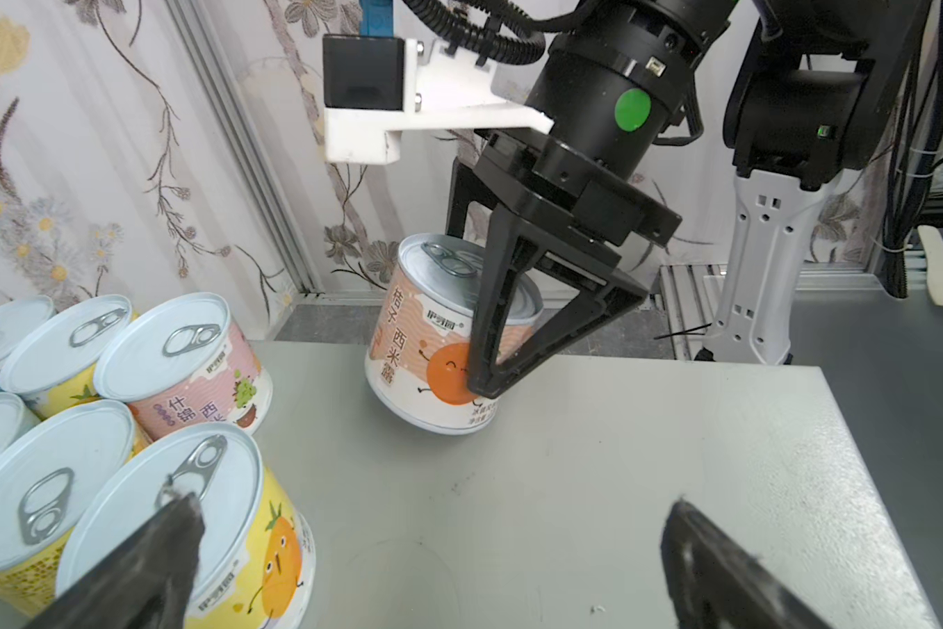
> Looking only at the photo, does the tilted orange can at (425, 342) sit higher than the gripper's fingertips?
yes
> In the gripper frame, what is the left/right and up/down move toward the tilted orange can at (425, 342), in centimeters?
right by 0.1; down by 3.6
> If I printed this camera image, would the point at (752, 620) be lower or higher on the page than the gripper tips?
lower
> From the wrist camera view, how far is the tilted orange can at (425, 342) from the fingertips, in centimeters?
10.7
